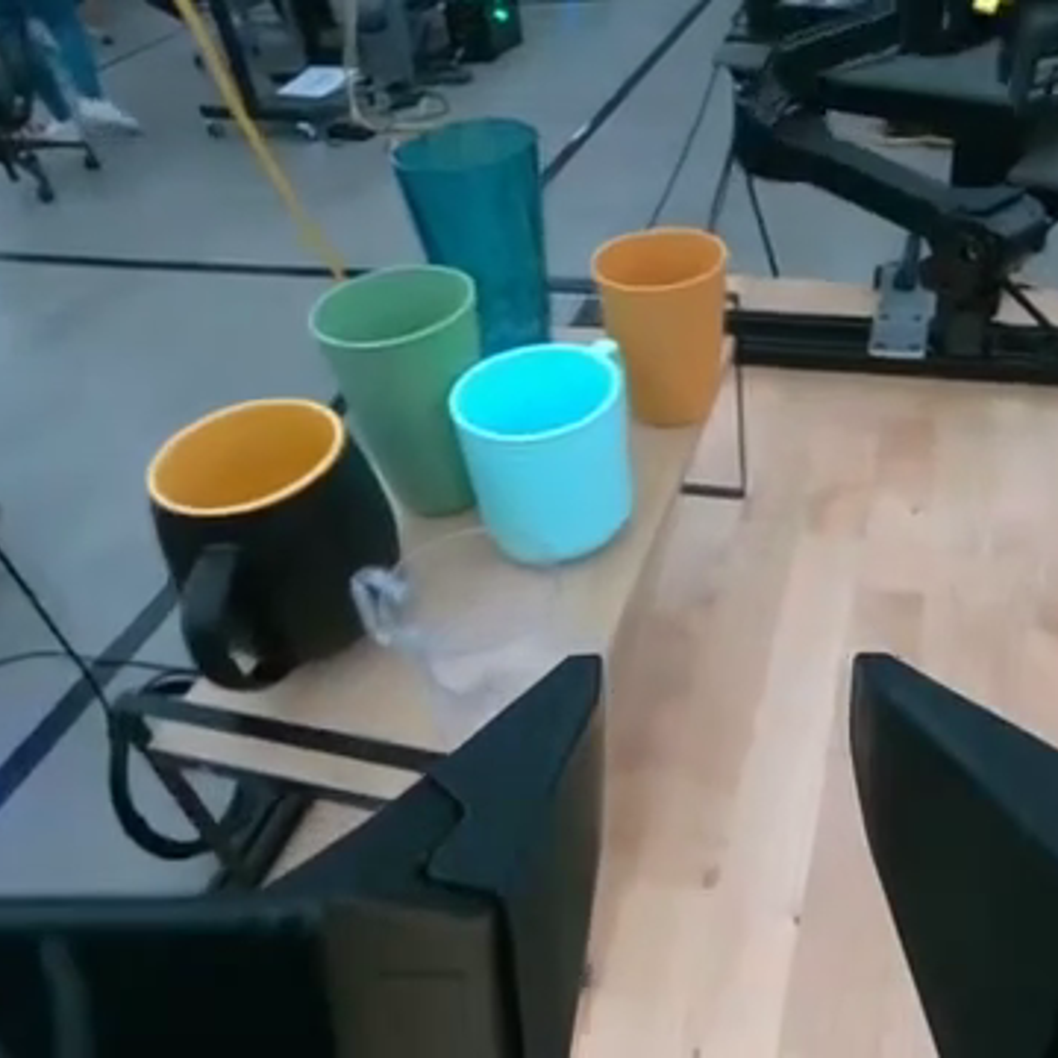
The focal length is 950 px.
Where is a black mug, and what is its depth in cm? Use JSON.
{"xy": [274, 559], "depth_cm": 40.1}
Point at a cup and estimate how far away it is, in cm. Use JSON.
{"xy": [407, 368], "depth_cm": 46.5}
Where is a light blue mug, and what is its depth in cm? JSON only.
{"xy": [536, 401], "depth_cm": 50.2}
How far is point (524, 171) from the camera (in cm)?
55.9
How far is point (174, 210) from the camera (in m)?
3.763
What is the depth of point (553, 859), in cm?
7.5
